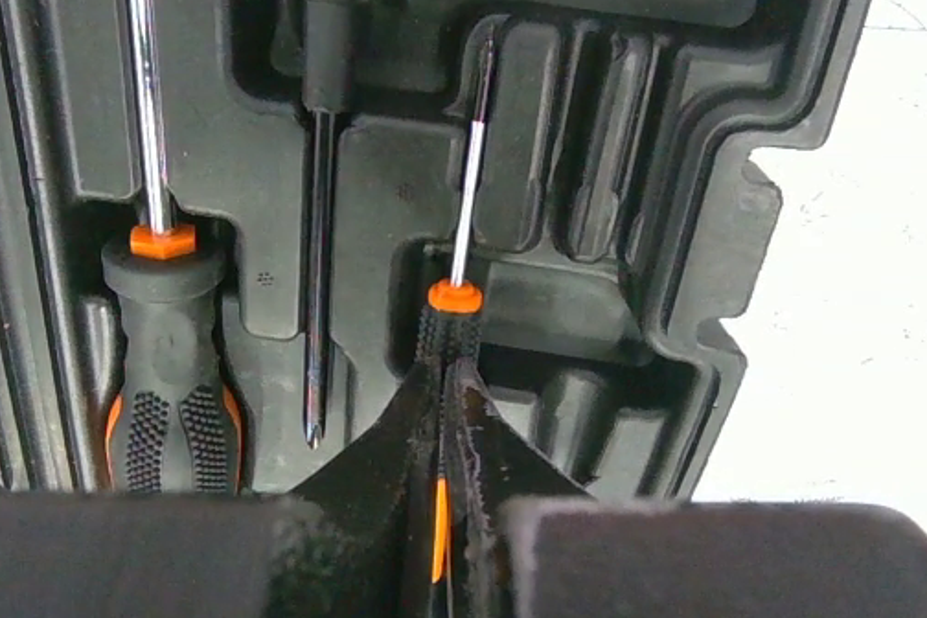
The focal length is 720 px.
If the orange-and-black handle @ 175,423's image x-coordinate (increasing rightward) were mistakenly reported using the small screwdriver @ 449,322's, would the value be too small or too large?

too large

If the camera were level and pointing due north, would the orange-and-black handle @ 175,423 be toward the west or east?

west

